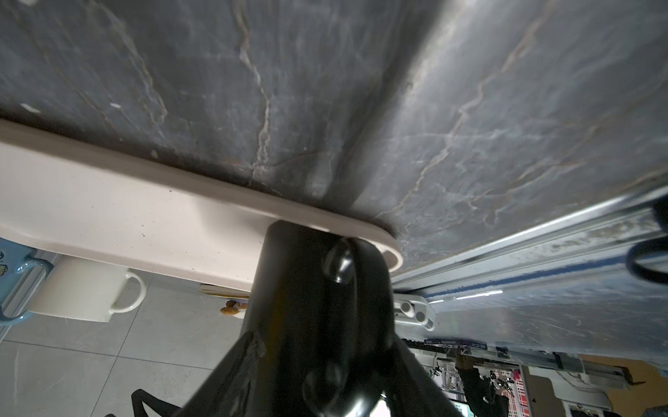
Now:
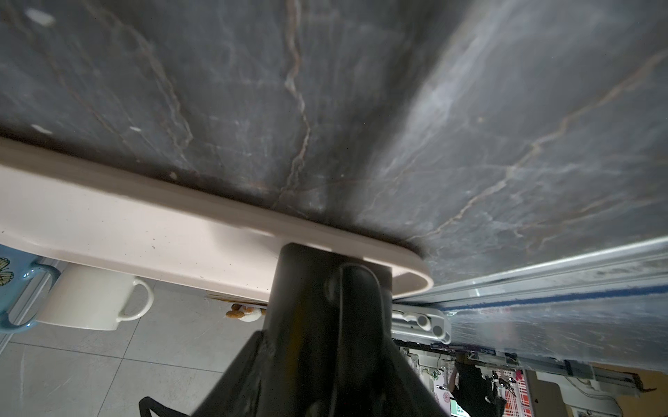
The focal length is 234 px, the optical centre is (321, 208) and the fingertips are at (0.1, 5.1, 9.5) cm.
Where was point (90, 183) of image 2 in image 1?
[75, 158]
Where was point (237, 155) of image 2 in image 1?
[209, 130]
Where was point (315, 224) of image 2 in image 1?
[291, 202]
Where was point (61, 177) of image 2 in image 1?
[48, 152]
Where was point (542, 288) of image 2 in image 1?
[510, 267]
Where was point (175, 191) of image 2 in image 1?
[158, 168]
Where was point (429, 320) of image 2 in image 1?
[412, 307]
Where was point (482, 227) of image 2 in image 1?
[439, 199]
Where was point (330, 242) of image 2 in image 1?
[309, 219]
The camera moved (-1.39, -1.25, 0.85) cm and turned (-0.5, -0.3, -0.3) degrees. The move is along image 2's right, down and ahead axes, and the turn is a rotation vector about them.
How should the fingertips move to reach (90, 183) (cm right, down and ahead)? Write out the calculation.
Same point in image 1: (75, 158)
Lens distortion: small
Corrected for the turn = (75, 158) rotated by (0.5, 0.3, 0.3) degrees = (77, 155)
Shift in y = 155 - 183 = -28 px
Pixels from centre = 155 - 208 = -53 px
Depth = (focal length * move down - pixels from centre * move ahead) / shift = (234 * (-1.25) - (-53) * 0.85) / (-28) = (-292.5 - (-45.05)) / (-28) = -247.45 / (-28) = 8.8 cm
Right of the camera = (x - centre x) * depth / focal length = (90 - 321) * 8.8 / 234 = -8.7 cm
Down from the camera = (y - centre y) * depth / focal length = (183 - 208) * 8.8 / 234 = -0.9 cm
Offset = (right, down, depth) - fingertips = (-8.7, -0.9, 8.8) - (0.1, 5.1, 9.5) = (-8.8, -6.0, -0.7) cm
Would the fingertips close on that exact spot? no
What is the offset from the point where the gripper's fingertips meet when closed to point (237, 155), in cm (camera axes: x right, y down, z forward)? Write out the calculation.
Same point in image 1: (209, 130)
Lens distortion: small, but non-square pixels can throw off triangulation
Depth by eye ~ 8.6 cm
Right of the camera = (x - centre x) * depth / focal length = (237 - 321) * 8.6 / 234 = -3.1 cm
Down from the camera = (y - centre y) * depth / focal length = (155 - 208) * 8.6 / 234 = -1.9 cm
Offset = (right, down, depth) - fingertips = (-3.1, -1.9, 8.6) - (0.1, 5.1, 9.5) = (-3.2, -7.0, -0.9) cm
Would the fingertips close on that exact spot? no
